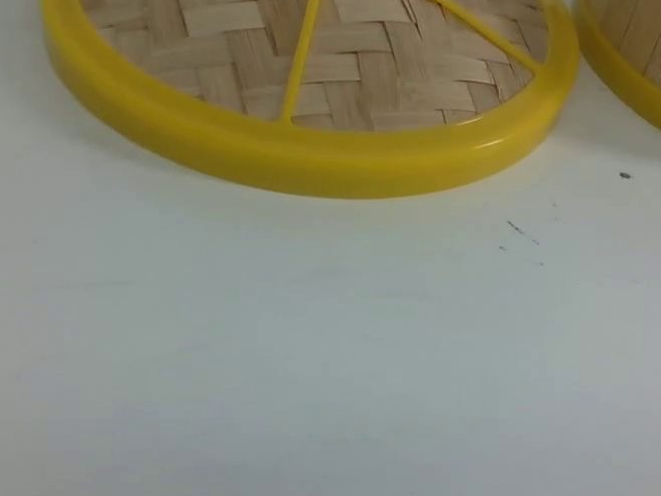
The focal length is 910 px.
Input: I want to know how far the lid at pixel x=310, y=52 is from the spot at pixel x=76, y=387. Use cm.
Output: around 14.9 centimetres
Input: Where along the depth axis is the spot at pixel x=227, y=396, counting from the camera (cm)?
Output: around 25.1 centimetres
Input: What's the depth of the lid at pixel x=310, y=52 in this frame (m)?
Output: around 0.330 metres
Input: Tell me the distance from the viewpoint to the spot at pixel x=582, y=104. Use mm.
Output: around 385 millimetres
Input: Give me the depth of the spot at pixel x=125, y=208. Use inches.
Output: around 11.9 inches
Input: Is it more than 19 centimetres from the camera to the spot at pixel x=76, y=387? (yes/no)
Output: yes
